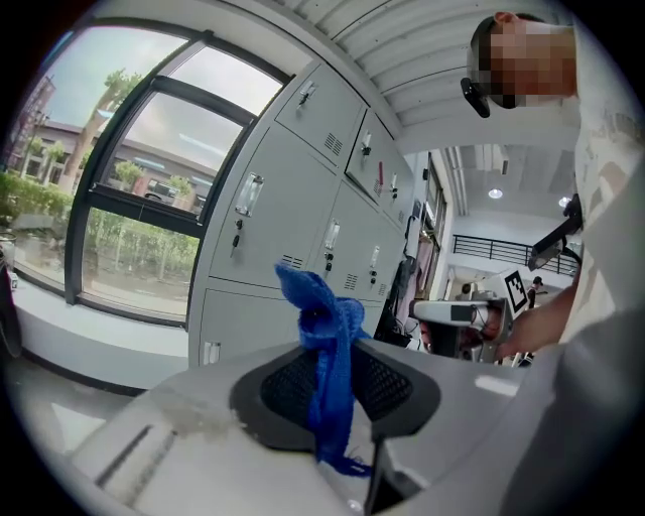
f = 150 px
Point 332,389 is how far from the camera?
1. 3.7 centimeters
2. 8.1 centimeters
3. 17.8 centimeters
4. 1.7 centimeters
2.
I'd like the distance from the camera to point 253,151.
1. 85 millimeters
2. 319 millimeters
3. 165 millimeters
2.
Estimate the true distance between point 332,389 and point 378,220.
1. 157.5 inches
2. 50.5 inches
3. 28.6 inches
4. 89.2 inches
3.
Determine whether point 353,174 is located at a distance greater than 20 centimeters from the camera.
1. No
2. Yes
2.
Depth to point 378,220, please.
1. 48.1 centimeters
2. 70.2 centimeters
2.
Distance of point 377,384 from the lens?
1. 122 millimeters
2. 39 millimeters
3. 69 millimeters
3.
